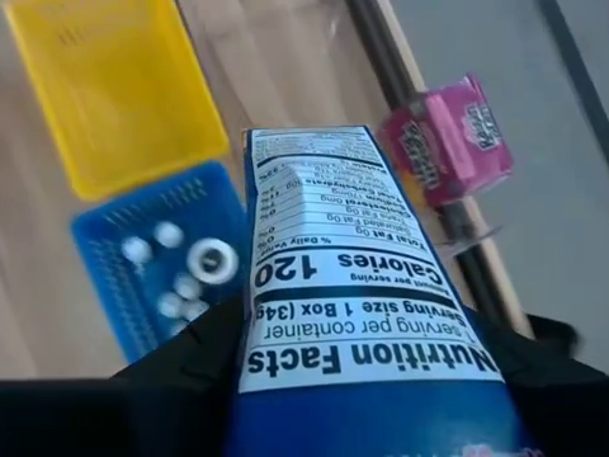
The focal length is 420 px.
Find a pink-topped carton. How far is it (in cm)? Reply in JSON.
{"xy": [440, 133], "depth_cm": 25.2}
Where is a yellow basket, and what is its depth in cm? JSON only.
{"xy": [107, 51], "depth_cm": 34.4}
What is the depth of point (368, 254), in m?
0.077
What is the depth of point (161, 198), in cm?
30.6
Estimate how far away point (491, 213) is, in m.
1.302
